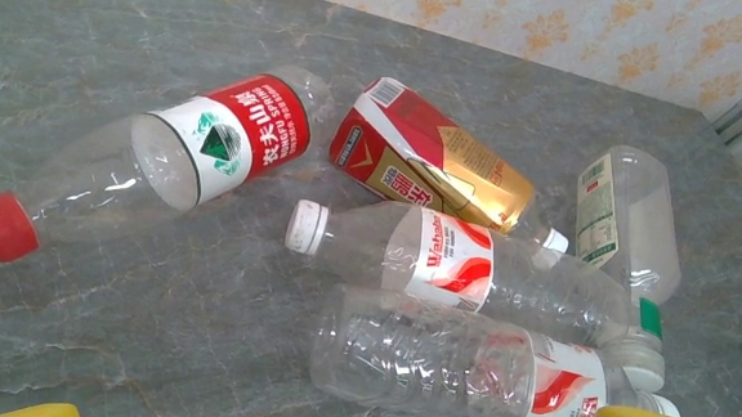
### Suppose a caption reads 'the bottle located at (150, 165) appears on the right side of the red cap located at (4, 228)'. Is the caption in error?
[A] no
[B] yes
[A]

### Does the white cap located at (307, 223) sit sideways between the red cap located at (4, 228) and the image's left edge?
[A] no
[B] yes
[A]

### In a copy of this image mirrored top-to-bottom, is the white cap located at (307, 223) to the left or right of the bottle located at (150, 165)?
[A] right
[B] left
[A]

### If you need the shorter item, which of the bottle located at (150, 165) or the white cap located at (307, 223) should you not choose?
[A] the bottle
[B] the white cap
[A]

